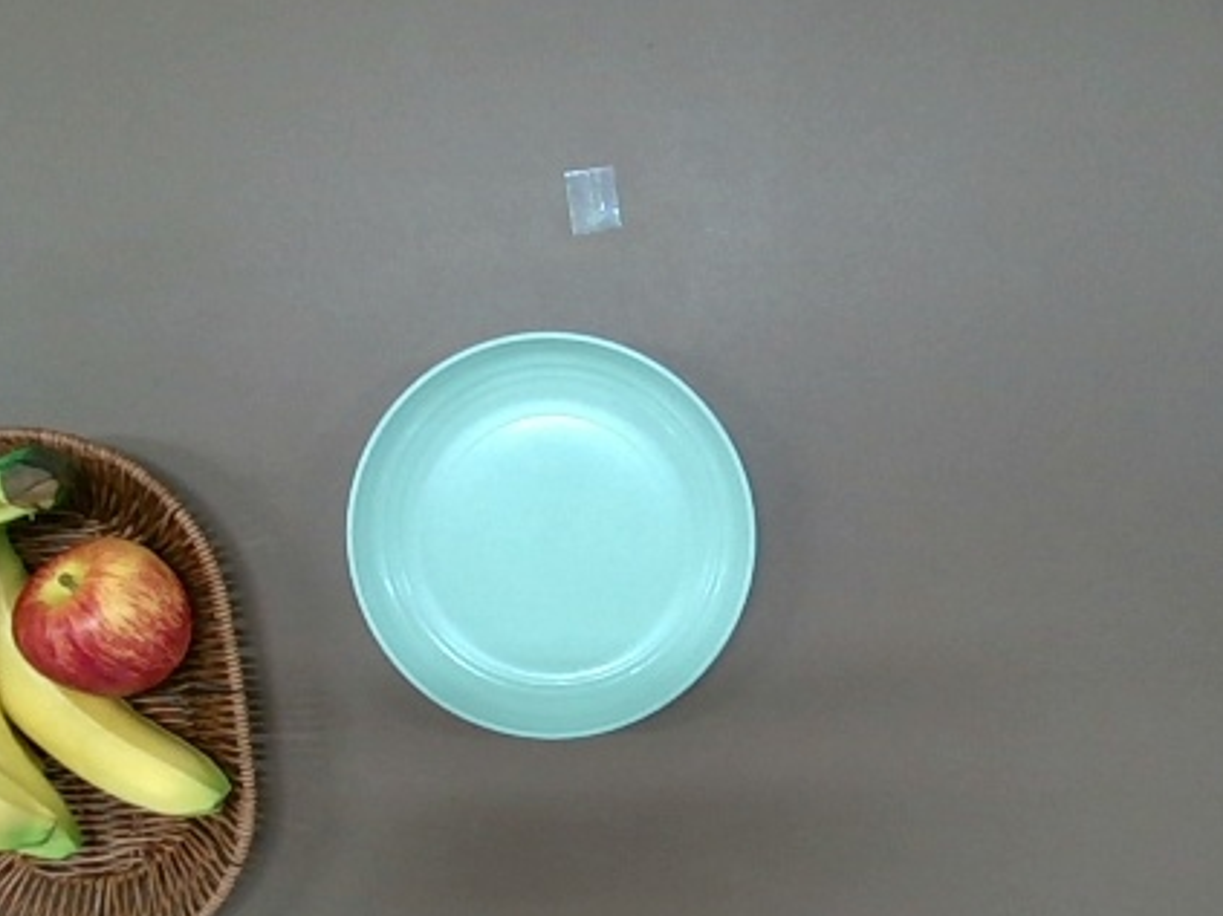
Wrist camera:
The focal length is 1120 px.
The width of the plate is 19.8 centimeters.
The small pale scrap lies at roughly 54.4 centimeters from the camera.
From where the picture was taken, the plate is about 56.2 centimeters away.
